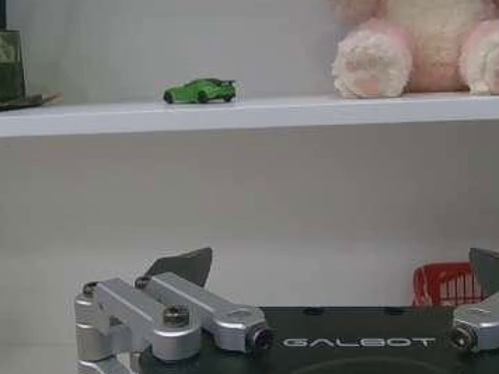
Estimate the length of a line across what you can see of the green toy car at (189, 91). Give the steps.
Actual span: about 7.7 cm
Edges: (164, 91), (236, 91)
Apparent span = 236 - 164 = 72 px
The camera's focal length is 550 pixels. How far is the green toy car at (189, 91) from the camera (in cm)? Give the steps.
Distance = focal length * actual span / apparent span = 550 * 7.7 / 72 = 58.8 cm
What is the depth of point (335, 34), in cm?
69.3
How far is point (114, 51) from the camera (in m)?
0.716
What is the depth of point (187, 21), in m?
0.704
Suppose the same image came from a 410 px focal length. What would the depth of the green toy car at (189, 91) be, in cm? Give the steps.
Distance = focal length * actual span / apparent span = 410 * 7.7 / 72 = 43.8 cm
